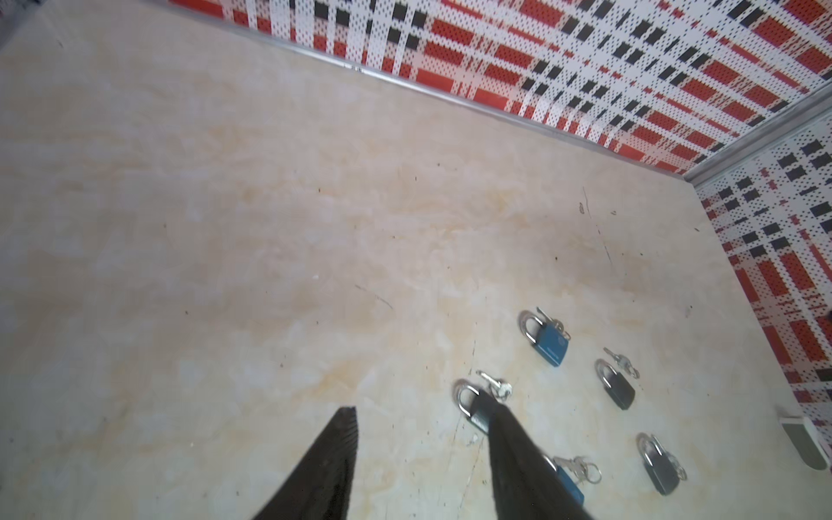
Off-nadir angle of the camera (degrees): 31
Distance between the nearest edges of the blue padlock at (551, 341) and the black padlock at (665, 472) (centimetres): 13.3
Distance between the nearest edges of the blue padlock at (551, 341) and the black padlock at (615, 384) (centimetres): 4.9
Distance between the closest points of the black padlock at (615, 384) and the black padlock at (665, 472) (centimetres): 3.5
